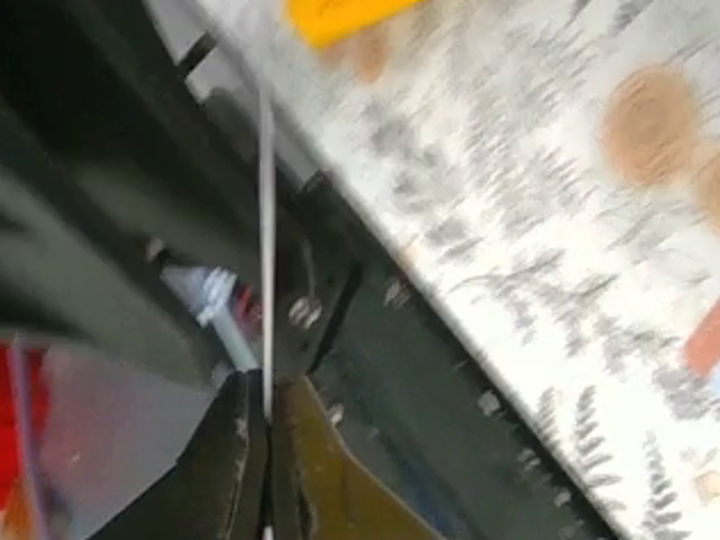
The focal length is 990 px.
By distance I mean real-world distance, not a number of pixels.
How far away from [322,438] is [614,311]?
0.826ft

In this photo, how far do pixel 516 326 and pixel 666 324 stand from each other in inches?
2.77

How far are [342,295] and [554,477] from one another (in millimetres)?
156

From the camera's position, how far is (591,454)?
35.1cm

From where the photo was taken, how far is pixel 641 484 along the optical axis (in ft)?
1.094

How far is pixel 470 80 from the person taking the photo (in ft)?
1.356

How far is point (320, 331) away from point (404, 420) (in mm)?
79

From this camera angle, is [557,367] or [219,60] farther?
[219,60]

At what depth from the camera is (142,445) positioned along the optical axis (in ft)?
2.319

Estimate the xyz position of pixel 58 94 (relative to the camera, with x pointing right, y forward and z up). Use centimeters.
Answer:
(-5.6, 17.8, 3.2)

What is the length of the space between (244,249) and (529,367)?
217 mm

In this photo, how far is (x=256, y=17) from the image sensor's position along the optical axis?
0.580 metres

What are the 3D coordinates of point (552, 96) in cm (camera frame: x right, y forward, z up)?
(7.0, 37.2, 6.4)

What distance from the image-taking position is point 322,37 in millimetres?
452

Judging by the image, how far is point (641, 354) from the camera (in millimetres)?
335

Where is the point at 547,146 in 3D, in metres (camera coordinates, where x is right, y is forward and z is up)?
(0.069, 0.375, 0.046)

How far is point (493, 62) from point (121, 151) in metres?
0.249

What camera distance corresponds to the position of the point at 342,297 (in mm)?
485

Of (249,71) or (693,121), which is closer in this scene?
(693,121)

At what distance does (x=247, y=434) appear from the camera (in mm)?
113

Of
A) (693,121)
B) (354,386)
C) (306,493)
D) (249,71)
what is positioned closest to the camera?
(306,493)

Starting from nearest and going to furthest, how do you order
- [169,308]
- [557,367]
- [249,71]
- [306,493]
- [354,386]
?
1. [306,493]
2. [169,308]
3. [557,367]
4. [354,386]
5. [249,71]

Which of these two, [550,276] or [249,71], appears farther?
[249,71]
